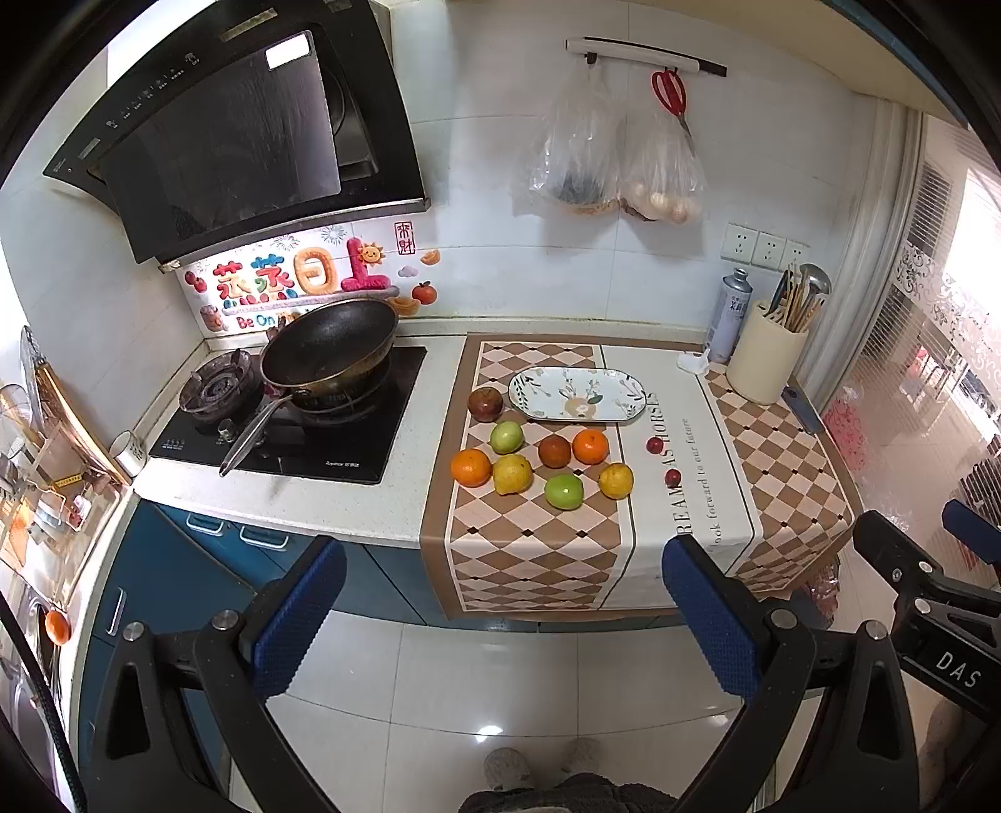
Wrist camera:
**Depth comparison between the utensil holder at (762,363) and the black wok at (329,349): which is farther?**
The black wok

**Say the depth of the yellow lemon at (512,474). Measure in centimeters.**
59.2 cm

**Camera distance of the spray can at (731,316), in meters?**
0.762 m

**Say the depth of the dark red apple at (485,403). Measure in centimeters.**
69.7 cm

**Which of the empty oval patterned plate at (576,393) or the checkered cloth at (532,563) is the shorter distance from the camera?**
The checkered cloth

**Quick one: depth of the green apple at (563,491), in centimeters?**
57.2 cm

